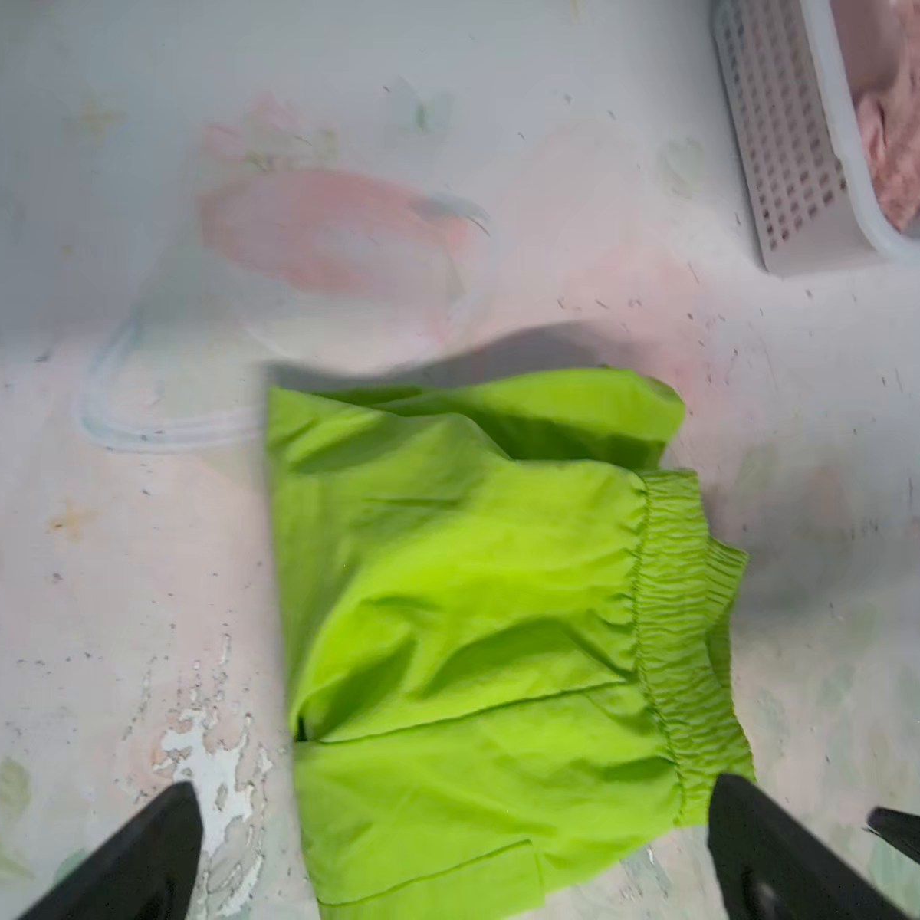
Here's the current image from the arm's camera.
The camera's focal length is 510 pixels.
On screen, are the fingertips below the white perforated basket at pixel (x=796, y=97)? Yes
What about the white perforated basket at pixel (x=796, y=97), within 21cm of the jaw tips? No
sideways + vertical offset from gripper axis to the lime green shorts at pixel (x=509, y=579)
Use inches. right by 1.3 and down by 2.7
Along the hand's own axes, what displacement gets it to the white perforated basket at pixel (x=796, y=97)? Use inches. right by 8.5, up by 6.0 and forward by 12.7
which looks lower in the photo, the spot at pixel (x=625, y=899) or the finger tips The spot at pixel (x=625, y=899)
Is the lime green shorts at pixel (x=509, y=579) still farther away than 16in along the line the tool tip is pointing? No
